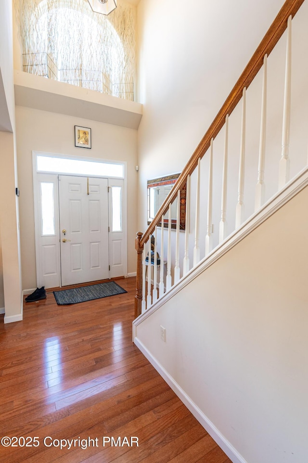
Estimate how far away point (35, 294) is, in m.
3.502
